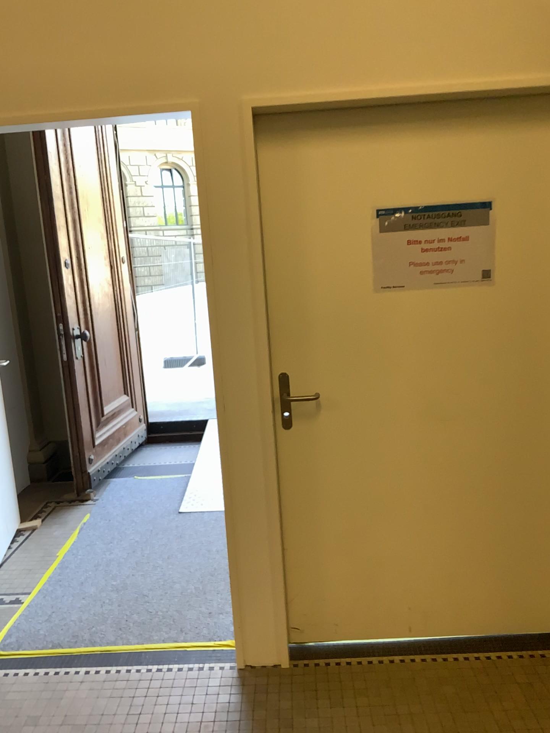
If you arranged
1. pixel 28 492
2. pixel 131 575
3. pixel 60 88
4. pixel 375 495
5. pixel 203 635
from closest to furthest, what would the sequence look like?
pixel 60 88, pixel 375 495, pixel 203 635, pixel 131 575, pixel 28 492

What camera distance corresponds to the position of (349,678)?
2.22 meters

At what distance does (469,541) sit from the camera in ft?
7.64

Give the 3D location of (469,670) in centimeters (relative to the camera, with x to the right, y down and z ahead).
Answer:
(71, 113, 222)

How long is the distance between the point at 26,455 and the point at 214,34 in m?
3.26

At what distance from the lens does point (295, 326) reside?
220 cm

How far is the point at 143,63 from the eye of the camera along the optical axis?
1965mm

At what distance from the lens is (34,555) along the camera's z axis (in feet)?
10.7

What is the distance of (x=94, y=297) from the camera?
428cm

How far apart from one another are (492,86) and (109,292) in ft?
10.4

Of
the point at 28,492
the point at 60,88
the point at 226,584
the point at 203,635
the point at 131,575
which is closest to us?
the point at 60,88

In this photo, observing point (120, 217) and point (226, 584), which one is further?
point (120, 217)

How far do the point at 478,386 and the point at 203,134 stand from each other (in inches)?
51.2

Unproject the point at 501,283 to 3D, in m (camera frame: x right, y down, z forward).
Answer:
(0.80, -0.26, 2.16)

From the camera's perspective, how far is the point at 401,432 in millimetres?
2262

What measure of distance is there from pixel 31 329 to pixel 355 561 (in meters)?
3.01

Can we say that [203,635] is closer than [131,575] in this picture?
Yes

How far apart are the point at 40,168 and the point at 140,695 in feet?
9.98

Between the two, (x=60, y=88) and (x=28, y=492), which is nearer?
(x=60, y=88)

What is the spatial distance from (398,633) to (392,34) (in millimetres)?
2153

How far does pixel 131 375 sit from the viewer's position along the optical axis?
4.73 meters

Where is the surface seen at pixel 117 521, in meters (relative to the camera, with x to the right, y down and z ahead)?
(-0.92, 0.96, 3.62)

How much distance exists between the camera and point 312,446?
89.6 inches
